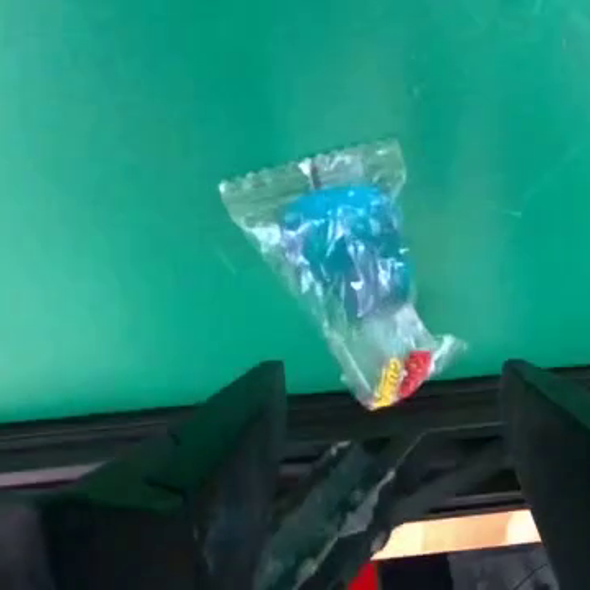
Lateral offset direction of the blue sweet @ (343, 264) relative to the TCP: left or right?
left
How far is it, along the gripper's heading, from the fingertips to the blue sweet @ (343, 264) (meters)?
0.025 meters
